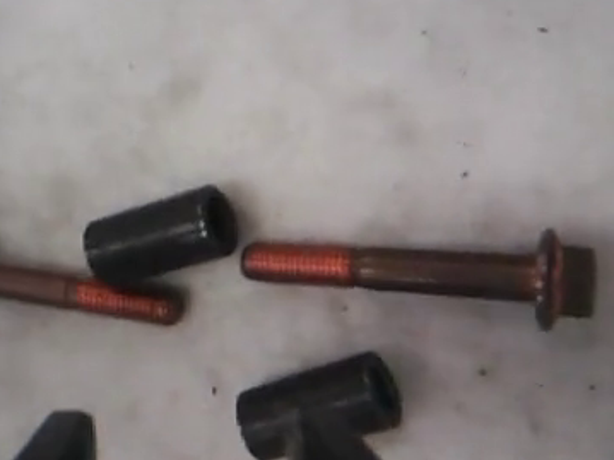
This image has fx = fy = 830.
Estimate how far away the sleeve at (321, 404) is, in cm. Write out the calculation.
Physical size ≈ 3.8 cm
Edges: (238, 426), (397, 385)
Apparent size = √((397 − 238)² + (426 − 385)²) = 164 px
Distance from the camera = focal length × physical size / apparent size = 830 × 3.8 / 164 = 19.2 cm
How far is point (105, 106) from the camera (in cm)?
21.4
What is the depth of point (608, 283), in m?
0.175
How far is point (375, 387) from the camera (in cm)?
18.6
